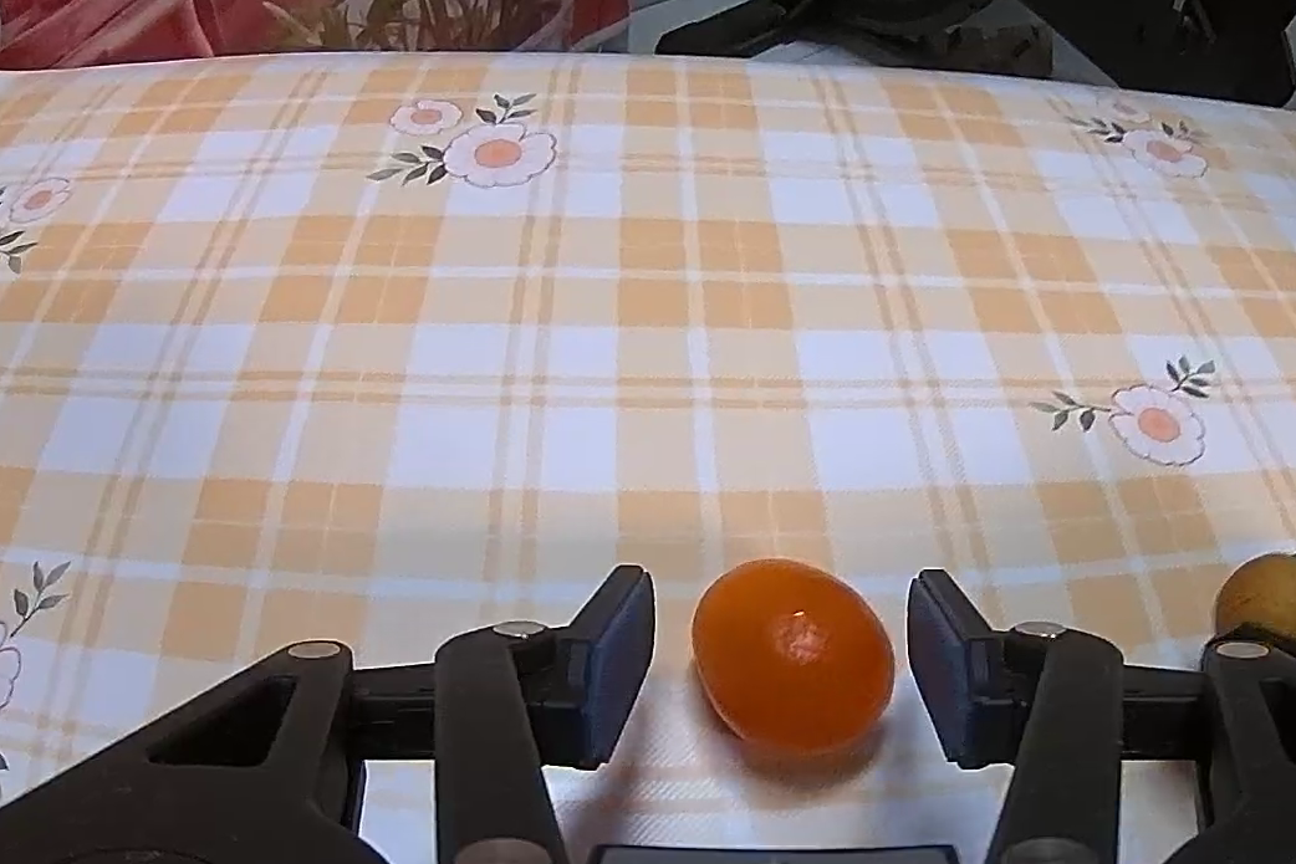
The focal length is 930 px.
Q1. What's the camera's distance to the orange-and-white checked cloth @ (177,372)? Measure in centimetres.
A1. The camera is 21.7 cm from the orange-and-white checked cloth @ (177,372).

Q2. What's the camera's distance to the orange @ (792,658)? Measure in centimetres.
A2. The camera is 16.0 cm from the orange @ (792,658).

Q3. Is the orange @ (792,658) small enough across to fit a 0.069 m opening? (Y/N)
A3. Y

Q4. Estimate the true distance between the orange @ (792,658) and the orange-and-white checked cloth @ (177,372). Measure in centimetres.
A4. Roughly 18.3 cm in a straight line.

